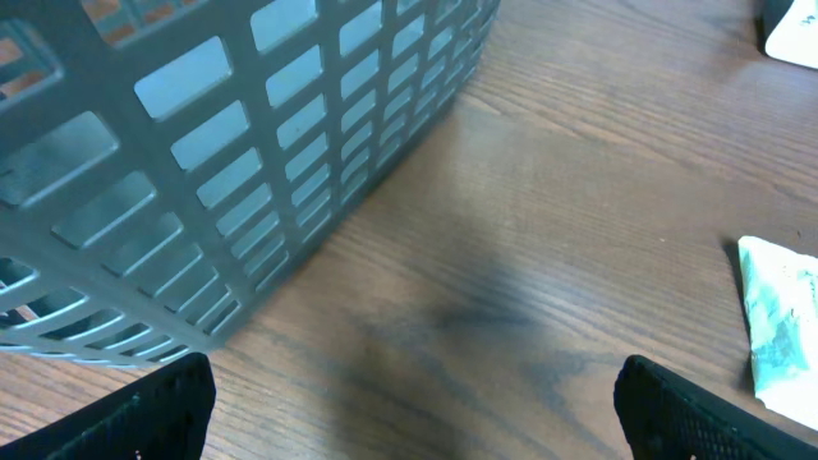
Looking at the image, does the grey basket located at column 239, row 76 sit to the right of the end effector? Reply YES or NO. NO.
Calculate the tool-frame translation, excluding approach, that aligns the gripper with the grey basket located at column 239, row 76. 50 millimeters to the left, 60 millimeters up.
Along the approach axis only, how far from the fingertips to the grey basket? 58 millimeters.
